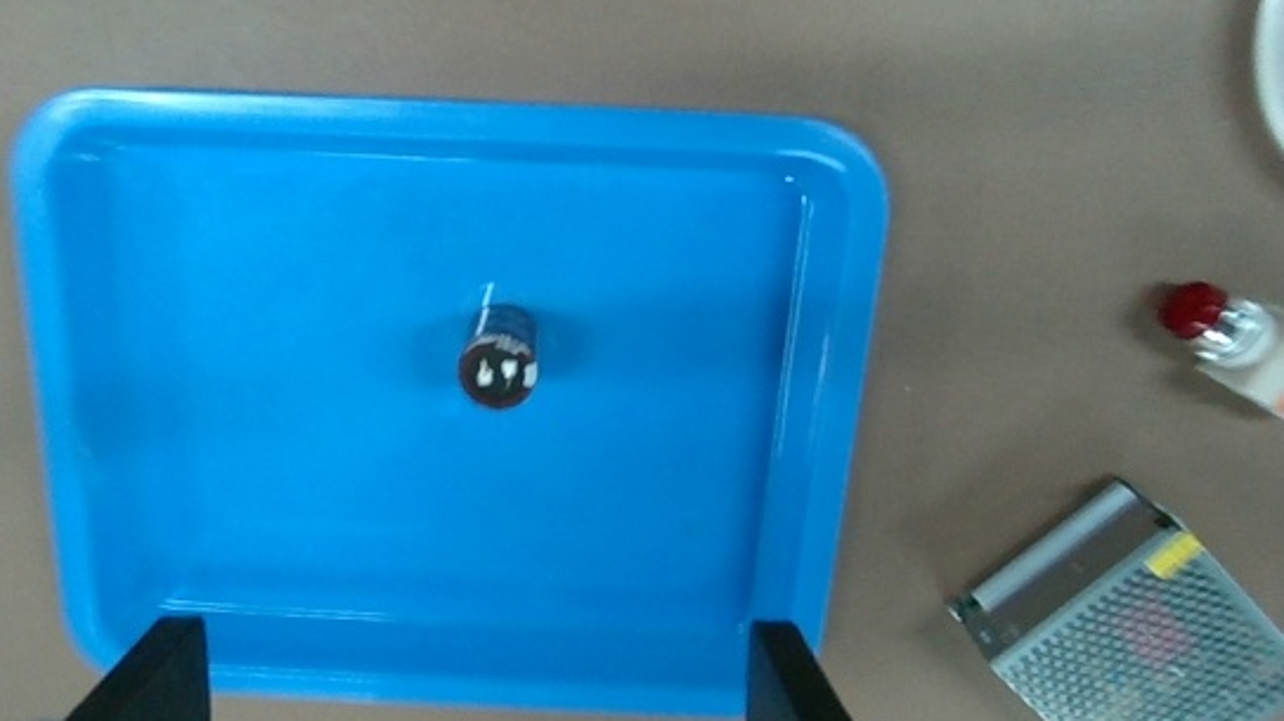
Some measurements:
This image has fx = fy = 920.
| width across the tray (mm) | 337 |
